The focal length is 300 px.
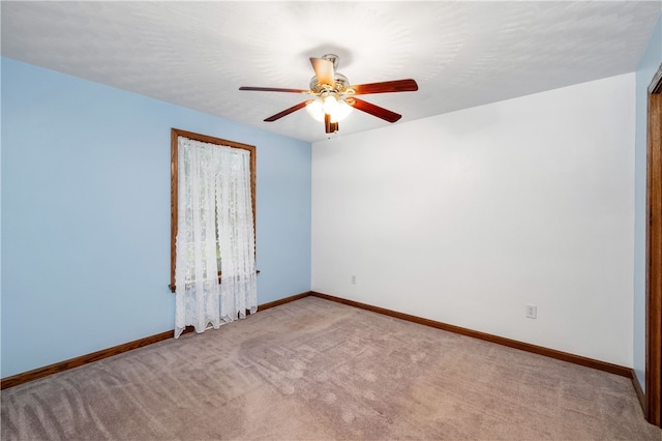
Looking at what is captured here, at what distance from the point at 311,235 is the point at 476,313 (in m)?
2.58

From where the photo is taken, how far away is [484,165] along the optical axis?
3146mm

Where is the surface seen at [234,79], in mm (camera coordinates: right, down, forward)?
(-819, -1195, 2541)

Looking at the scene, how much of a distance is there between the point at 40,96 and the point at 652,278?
4.60m

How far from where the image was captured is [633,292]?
2.43m

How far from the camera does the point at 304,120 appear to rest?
363cm

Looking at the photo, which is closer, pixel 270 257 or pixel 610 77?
pixel 610 77

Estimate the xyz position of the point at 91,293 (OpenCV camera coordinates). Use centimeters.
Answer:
(-212, 64, 265)

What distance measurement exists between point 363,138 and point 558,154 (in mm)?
2207

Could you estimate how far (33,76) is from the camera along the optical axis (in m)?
2.34

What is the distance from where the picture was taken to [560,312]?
274 cm

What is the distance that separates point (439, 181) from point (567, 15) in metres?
1.88

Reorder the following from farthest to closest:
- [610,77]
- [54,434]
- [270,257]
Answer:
[270,257] → [610,77] → [54,434]

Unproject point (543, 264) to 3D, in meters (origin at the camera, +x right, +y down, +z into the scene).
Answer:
(2.00, 0.41, 2.82)

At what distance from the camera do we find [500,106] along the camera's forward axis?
9.97ft

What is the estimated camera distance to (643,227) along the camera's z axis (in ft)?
7.08

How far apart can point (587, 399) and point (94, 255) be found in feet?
13.4

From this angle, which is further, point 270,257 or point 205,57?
point 270,257

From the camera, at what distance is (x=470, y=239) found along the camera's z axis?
3.26 meters

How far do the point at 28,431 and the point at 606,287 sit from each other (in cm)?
429

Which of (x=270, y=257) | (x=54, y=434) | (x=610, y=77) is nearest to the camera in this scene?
(x=54, y=434)

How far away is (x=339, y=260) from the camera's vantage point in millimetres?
4473
